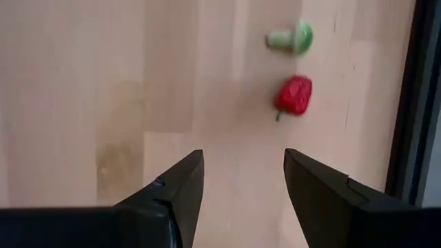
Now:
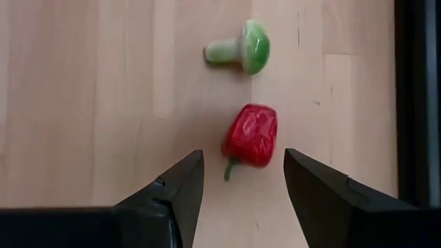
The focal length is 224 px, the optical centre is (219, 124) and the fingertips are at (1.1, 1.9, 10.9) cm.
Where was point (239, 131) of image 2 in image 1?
[287, 92]
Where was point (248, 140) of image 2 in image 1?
[293, 98]
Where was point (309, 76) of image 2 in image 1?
[338, 56]
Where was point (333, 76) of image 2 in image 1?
[356, 56]
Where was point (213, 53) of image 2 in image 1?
[274, 40]
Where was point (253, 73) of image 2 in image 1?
[300, 53]
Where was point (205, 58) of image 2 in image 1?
[267, 42]
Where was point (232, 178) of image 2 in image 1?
[281, 120]
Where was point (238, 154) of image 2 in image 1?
[285, 106]
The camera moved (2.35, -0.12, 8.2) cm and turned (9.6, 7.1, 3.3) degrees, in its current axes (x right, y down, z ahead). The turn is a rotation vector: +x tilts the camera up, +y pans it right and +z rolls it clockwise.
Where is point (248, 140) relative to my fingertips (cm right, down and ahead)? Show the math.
Same point in image 1: (293, 98)
Lens distortion: small, but the parallax is too slight for a reliable depth
Depth by eye ≈ 11.4 cm
Right of the camera = (x - centre x) × depth / focal length = (248 - 219) × 11.4 / 224 = 1.5 cm
Down from the camera = (y - centre y) × depth / focal length = (140 - 124) × 11.4 / 224 = 0.8 cm
From the fingertips = (right, down, depth) - fingertips = (1.5, 0.8, 11.4) - (1.1, 1.9, 10.9) = (0.4, -1.1, 0.5) cm
If I closed now, would that point be between the fingertips? maybe
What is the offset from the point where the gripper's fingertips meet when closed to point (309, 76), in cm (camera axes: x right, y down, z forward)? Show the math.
Same point in image 1: (338, 56)
Lens distortion: small
Corrected for the turn = (338, 56) rotated by (-9.6, -7.1, -3.3) degrees = (298, 93)
Disparity in y = 93 - 76 = 17 px
Pixels from centre = 93 - 124 = -31 px
Depth = (focal length × move down - pixels from centre × move ahead) / disparity = (224 × (-0.12) - (-31) × 8.2) / 17 = (-26.88 - (-254.2)) / 17 = 227.32 / 17 = 13.4 cm
Right of the camera = (x - centre x) × depth / focal length = (309 - 219) × 13.4 / 224 = 5.4 cm
Down from the camera = (y - centre y) × depth / focal length = (76 - 124) × 13.4 / 224 = -2.9 cm
From the fingertips = (right, down, depth) - fingertips = (5.4, -2.9, 13.4) - (1.1, 1.9, 10.9) = (4.3, -4.8, 2.5) cm
If I closed now, would that point be between the fingertips? no
